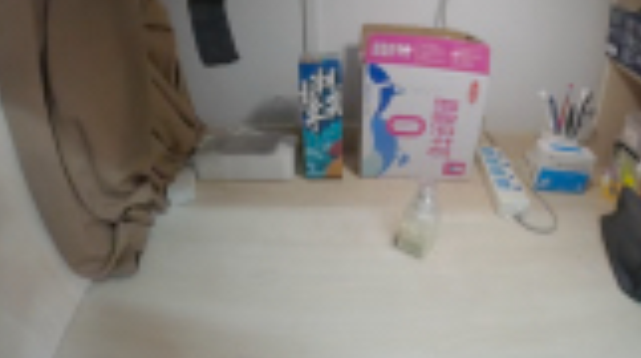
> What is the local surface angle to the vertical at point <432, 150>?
0°.
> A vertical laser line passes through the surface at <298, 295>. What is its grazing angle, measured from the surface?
90°.
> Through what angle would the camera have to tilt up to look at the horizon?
33°.
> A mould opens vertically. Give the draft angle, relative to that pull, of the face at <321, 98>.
1°.
